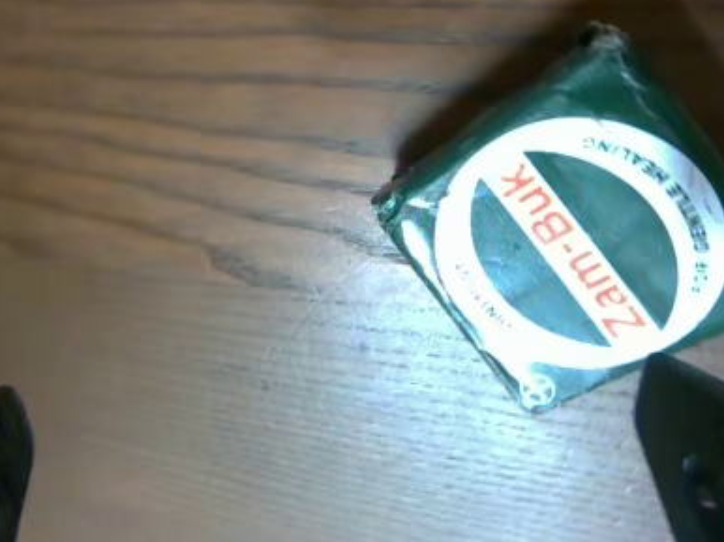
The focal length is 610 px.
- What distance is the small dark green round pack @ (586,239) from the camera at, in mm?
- 122 mm.
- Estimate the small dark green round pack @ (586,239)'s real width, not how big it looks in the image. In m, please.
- 0.061 m.
